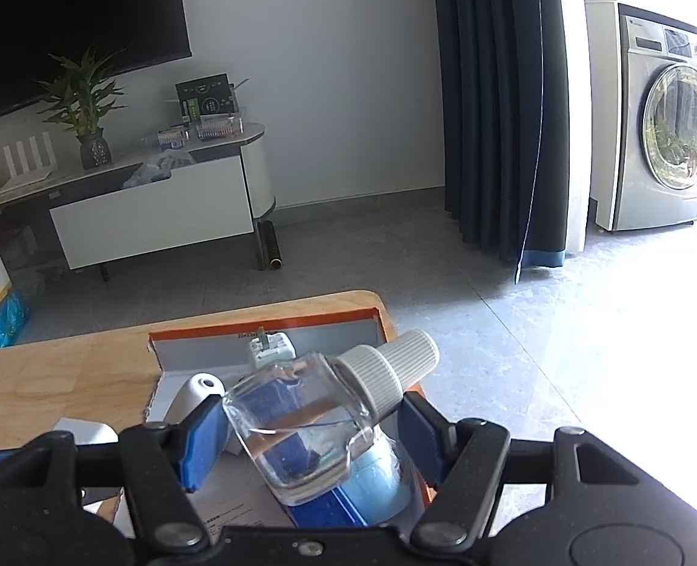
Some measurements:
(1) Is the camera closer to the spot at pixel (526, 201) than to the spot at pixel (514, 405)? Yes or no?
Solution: No.
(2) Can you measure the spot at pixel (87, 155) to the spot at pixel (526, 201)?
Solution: distance from the spot at pixel (87, 155) to the spot at pixel (526, 201) is roughly 1.342 metres
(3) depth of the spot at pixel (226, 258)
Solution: The camera depth at the spot at pixel (226, 258) is 1.550 metres.
